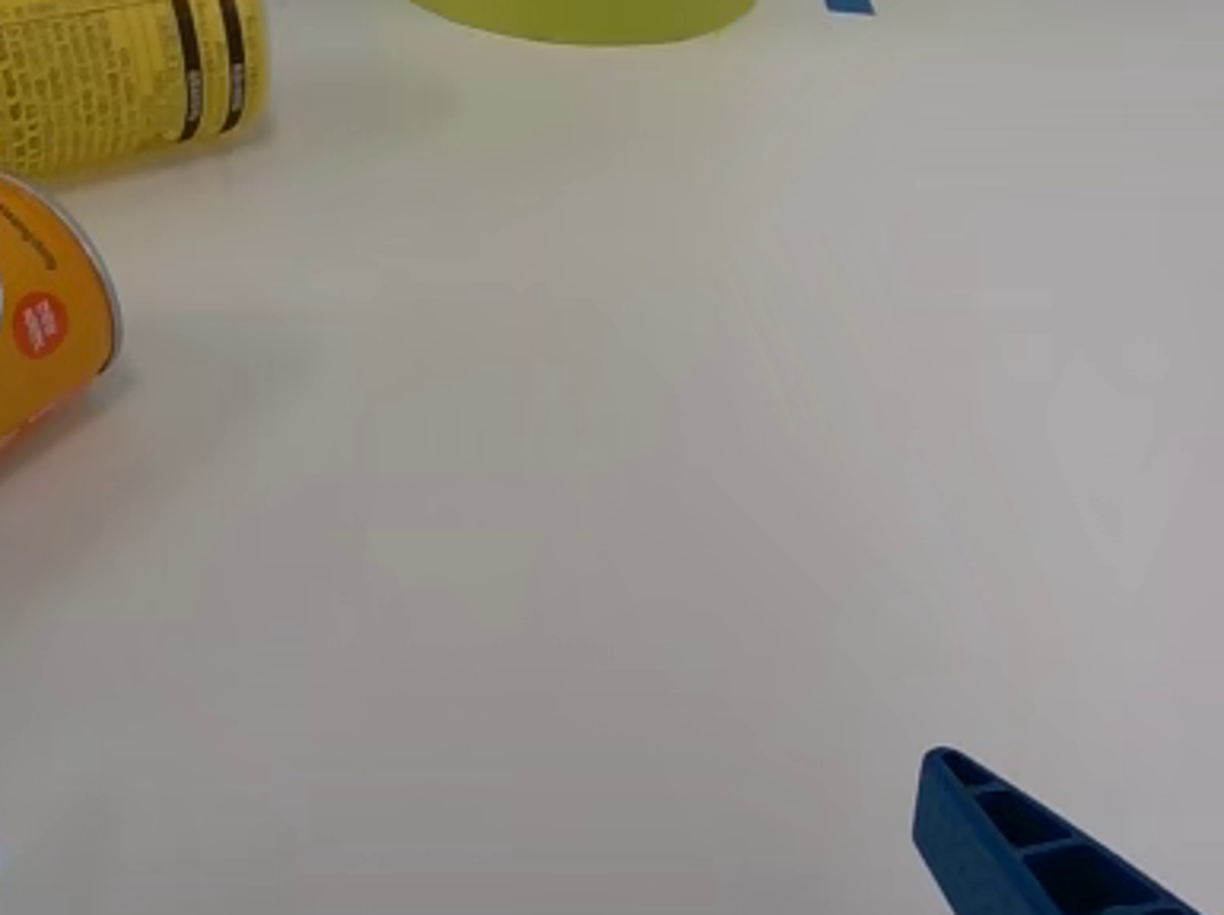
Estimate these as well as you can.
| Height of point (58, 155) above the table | 15 mm |
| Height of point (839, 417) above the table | 0 mm |
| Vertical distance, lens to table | 193 mm |
